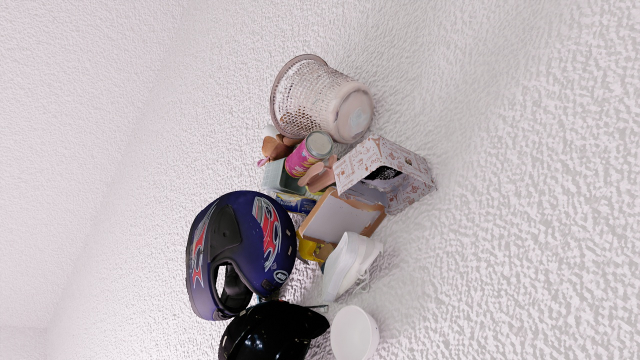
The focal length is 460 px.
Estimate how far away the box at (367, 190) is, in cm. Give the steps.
Edge pixels: (299, 235), (421, 156)
Real span across the view ≈ 30.5 cm
Apparent span = sqrt((421 - 299)^2 + (235 - 156)^2) = 145 px
Distance = focal length * real span / apparent span = 460 * 30.5 / 145 = 96.8 cm
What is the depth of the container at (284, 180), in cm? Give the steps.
Edge pixels: (262, 187), (305, 187)
Real span across the view ≈ 12.0 cm
Apparent span = 305 - 262 = 43 px
Distance = focal length * real span / apparent span = 460 * 12.0 / 43 = 128.4 cm
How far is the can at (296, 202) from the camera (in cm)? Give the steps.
Edge pixels: (274, 199), (314, 206)
Real span across the view ≈ 10.8 cm
Apparent span = sqrt((314 - 274)^2 + (206 - 199)^2) = 41 px
Distance = focal length * real span / apparent span = 460 * 10.8 / 41 = 121.2 cm
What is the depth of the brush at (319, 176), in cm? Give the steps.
Edge pixels: (298, 181), (336, 160)
Real span across the view ≈ 10.4 cm
Apparent span = sqrt((336 - 298)^2 + (181 - 160)^2) = 43 px
Distance = focal length * real span / apparent span = 460 * 10.4 / 43 = 111.3 cm
